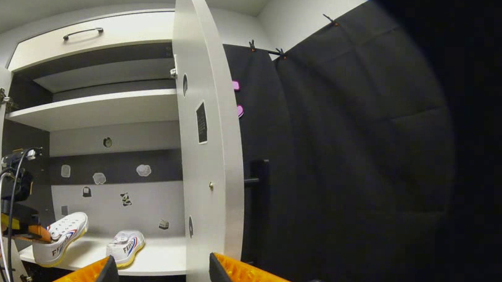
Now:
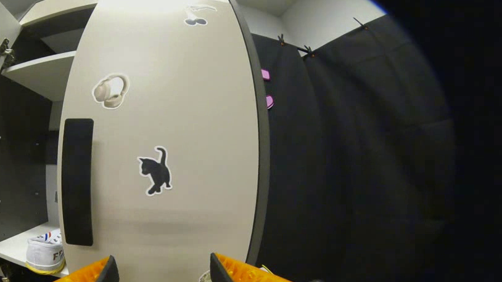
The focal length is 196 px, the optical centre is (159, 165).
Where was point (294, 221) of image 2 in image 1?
[273, 218]
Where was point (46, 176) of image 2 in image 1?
[52, 194]
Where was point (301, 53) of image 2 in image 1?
[273, 56]
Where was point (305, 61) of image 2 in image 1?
[276, 65]
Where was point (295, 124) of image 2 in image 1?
[266, 129]
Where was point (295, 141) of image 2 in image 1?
[267, 146]
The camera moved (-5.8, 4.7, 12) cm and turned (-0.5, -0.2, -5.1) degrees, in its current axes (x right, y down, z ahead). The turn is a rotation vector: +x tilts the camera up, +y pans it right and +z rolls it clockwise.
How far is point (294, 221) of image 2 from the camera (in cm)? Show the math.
Same point in image 1: (273, 218)
Lens distortion: too large to triangulate
Depth by eye ≈ 61.7 cm
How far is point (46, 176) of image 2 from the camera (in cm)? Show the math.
Same point in image 1: (52, 194)
Lens distortion: too large to triangulate
Depth by eye ≈ 57.5 cm
